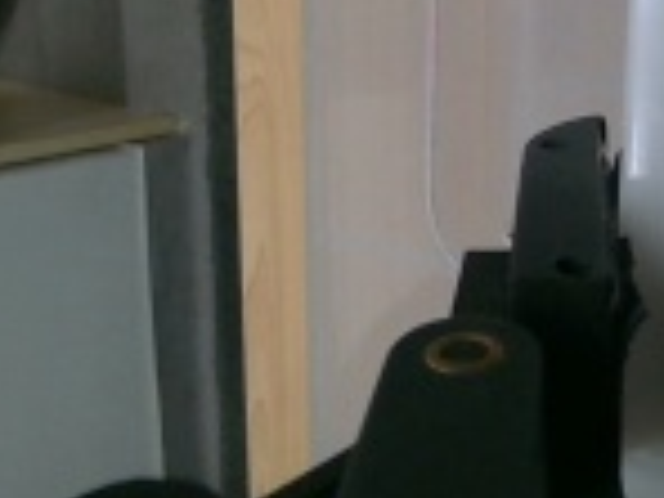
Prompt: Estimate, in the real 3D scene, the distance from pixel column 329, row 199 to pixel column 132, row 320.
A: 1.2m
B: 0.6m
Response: A

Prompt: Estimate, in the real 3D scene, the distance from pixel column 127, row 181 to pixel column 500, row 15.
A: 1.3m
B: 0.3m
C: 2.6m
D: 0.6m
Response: A

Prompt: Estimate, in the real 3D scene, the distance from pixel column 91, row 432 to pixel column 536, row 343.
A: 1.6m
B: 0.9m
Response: A

